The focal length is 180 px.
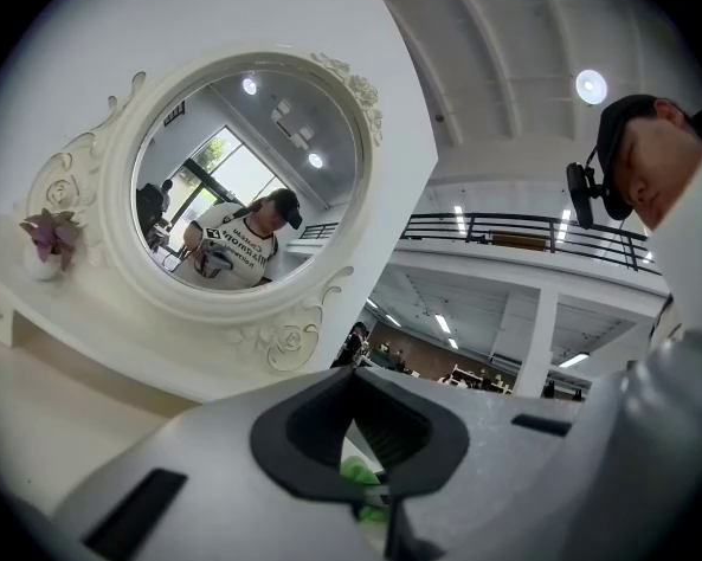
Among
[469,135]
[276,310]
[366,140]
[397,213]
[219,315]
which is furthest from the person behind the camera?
[469,135]

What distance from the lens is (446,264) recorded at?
94.67 inches

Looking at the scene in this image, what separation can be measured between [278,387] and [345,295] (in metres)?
0.410

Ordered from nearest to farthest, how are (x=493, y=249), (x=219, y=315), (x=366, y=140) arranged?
(x=219, y=315) → (x=366, y=140) → (x=493, y=249)

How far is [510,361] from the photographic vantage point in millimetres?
3880

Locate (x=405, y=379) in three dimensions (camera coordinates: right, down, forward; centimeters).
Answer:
(3.0, 5.4, 8.8)

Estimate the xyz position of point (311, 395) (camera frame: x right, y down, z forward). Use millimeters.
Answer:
(-18, 53, 73)

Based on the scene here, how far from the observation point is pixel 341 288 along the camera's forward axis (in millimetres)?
461

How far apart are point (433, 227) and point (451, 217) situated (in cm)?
39.0

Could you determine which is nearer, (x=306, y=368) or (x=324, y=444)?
(x=324, y=444)

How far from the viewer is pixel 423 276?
122.02 inches

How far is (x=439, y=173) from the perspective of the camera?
3.557 metres

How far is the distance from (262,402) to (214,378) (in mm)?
332

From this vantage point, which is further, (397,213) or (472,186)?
(472,186)

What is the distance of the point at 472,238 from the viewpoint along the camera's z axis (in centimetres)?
252.8

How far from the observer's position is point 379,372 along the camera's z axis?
0.098 meters

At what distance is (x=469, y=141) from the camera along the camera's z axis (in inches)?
123.33

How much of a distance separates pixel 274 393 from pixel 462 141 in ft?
17.751

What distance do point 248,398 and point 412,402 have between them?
7.3cm

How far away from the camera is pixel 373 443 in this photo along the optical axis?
0.082 m

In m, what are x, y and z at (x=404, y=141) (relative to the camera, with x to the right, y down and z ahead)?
(0.190, -0.501, 0.529)

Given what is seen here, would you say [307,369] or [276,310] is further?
[307,369]

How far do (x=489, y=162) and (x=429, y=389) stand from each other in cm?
475.6
